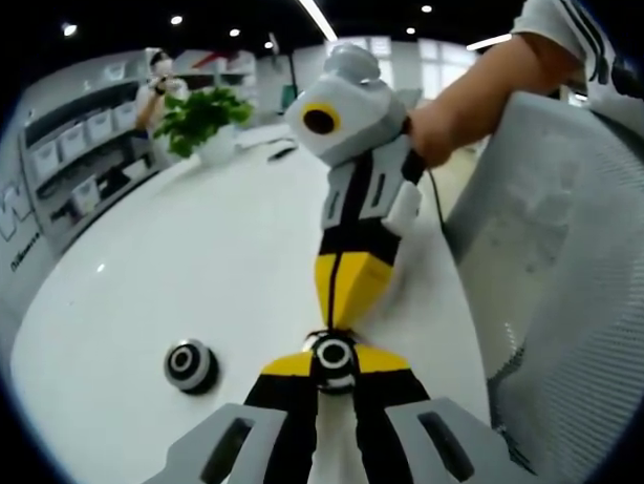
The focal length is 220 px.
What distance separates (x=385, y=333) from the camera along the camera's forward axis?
0.145 metres

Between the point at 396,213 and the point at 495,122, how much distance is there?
0.189 metres

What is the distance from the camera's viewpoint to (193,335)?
158mm

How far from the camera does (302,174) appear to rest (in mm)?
431

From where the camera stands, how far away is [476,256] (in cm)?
19.1

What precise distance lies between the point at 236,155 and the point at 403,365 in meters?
0.837

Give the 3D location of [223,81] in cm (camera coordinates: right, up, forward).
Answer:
(-170.4, 275.5, 282.7)

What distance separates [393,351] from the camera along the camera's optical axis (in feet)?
0.433

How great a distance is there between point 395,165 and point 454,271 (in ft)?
0.390

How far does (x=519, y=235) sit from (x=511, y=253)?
19 mm

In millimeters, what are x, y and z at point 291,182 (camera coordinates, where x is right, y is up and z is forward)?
(-58, 112, 406)

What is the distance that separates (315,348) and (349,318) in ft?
0.092

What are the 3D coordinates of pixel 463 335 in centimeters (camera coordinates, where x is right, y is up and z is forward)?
(10.2, -6.8, 12.9)

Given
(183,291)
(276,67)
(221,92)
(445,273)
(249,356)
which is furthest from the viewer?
(276,67)

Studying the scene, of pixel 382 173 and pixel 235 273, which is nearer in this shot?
pixel 382 173

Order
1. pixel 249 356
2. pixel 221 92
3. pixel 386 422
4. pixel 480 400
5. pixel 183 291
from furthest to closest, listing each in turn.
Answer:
pixel 221 92, pixel 183 291, pixel 249 356, pixel 480 400, pixel 386 422

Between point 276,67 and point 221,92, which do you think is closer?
point 221,92

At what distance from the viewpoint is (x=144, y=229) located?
36.5 cm

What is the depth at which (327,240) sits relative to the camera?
15.3 centimetres

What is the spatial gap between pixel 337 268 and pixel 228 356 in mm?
106

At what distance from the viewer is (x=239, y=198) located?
0.381 meters

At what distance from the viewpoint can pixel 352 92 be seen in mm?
116

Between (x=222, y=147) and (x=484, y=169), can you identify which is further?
(x=222, y=147)
